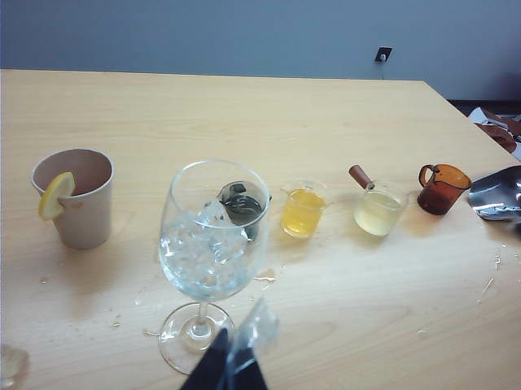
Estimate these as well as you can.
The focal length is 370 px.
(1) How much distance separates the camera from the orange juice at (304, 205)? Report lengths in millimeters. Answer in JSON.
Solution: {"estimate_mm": 477}
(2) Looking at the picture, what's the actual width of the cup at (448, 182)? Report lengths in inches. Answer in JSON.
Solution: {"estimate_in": 3.1}
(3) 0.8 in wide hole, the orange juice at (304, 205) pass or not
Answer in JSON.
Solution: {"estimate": false}
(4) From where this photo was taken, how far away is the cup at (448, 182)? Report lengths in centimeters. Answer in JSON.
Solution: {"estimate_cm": 57.4}
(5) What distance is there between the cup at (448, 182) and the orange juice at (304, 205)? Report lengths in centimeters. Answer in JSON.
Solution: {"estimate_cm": 25.2}
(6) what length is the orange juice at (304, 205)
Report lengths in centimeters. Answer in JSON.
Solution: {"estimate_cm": 6.5}
